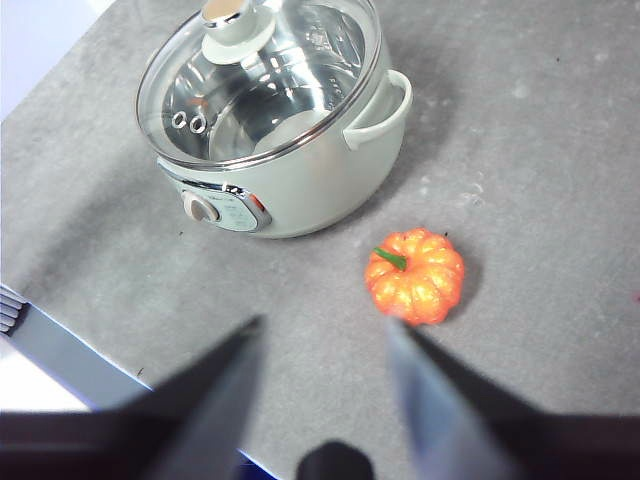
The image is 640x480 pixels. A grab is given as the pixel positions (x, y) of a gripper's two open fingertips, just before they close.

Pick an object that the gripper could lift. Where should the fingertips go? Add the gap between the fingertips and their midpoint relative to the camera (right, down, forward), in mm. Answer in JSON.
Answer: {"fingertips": [[364, 291], [467, 262]], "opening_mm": 90, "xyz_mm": [74, 33, 385]}

